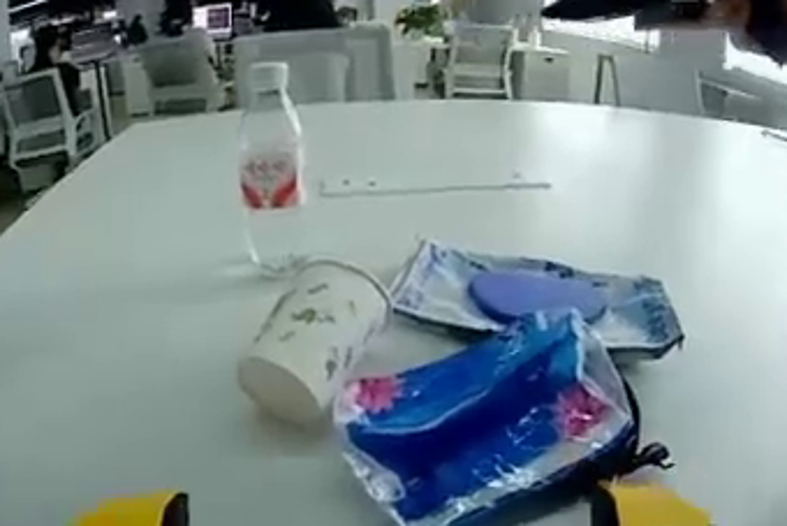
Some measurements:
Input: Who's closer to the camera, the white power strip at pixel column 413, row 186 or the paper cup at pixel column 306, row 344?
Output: paper cup
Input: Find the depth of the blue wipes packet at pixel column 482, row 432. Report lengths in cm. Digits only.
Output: 23.1
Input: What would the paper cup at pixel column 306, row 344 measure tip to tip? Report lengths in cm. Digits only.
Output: 9.8
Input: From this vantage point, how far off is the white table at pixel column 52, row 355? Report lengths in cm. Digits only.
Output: 30.9
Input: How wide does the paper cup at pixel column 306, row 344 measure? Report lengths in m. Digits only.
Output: 0.054
